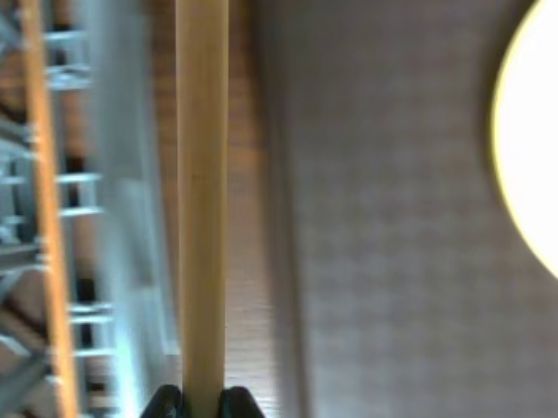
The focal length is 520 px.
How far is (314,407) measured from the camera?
260mm

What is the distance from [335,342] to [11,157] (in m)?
0.181

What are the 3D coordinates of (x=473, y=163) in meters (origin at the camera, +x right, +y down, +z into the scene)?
(0.095, -0.022, 0.276)

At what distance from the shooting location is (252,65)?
0.260 meters

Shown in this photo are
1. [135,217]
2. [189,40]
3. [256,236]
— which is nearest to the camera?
[189,40]

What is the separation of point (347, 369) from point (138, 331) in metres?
0.108

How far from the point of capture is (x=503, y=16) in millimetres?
280

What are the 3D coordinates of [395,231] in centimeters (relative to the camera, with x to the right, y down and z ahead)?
(5.6, 1.2, 26.9)

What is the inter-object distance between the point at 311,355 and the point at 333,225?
66 mm

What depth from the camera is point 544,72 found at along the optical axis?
0.278 meters

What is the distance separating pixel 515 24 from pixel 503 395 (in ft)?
0.610

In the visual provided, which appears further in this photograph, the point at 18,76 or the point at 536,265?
the point at 536,265

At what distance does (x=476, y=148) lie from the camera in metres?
0.276

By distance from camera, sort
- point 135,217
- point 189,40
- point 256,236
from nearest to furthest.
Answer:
point 189,40 → point 135,217 → point 256,236

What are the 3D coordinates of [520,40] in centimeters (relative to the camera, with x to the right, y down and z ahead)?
(11.5, -8.1, 27.4)

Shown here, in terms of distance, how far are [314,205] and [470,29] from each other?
0.117 meters

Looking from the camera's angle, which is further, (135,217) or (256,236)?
(256,236)

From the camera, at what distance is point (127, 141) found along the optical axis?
0.754 feet

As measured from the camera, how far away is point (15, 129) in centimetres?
22.4

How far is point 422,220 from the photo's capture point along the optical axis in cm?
27.1

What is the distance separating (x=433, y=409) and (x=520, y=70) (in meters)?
0.173

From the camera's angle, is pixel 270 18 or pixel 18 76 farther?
pixel 270 18

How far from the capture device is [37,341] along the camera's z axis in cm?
23.5
